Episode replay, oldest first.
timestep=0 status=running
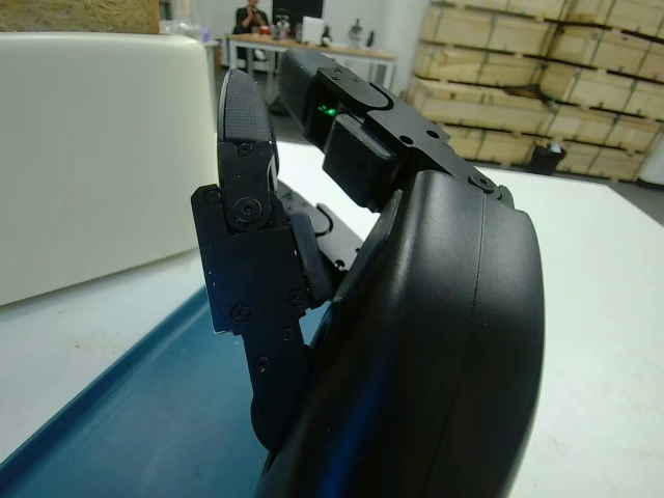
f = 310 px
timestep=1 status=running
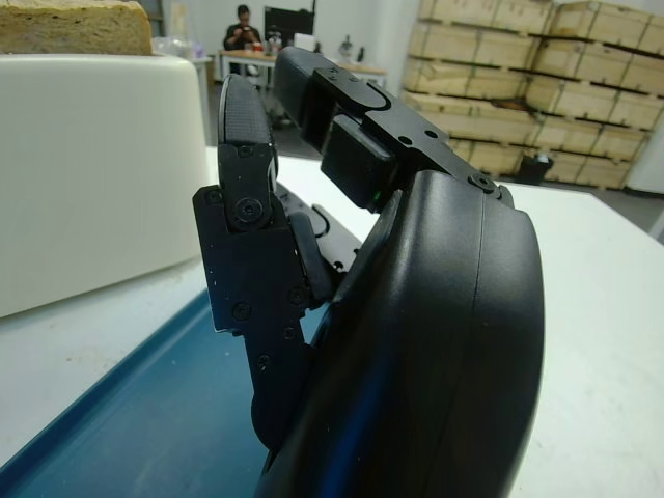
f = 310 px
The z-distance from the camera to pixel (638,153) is 2.028 metres.
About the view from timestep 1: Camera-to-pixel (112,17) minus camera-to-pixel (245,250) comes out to 0.110 metres.
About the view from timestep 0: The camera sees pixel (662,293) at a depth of 0.323 metres.
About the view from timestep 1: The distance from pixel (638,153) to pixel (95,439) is 2.990 metres.
